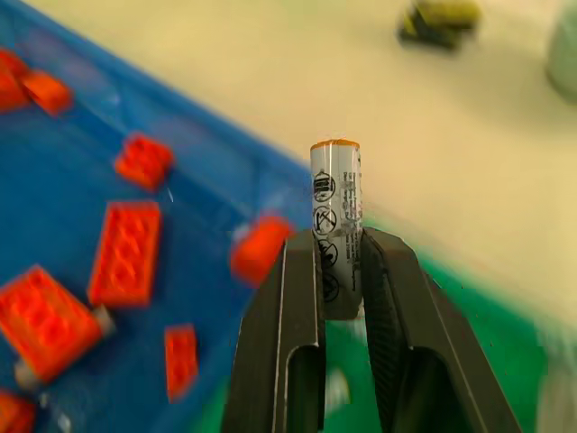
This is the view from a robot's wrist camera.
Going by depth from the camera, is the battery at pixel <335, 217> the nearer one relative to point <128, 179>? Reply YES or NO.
YES

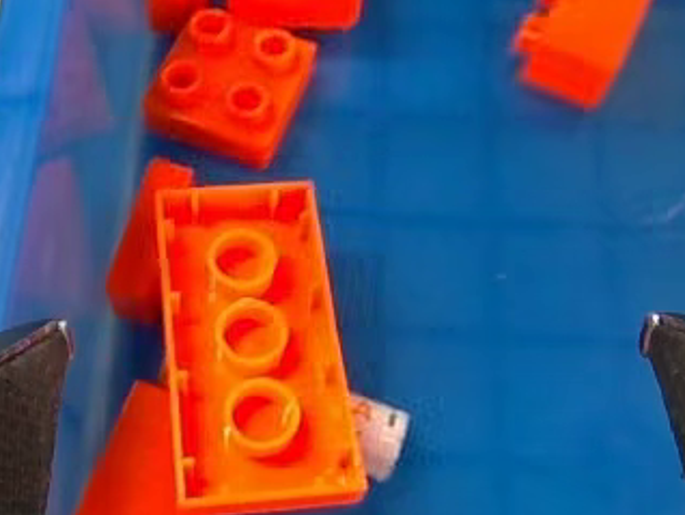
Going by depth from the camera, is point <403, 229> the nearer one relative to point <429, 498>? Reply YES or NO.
NO

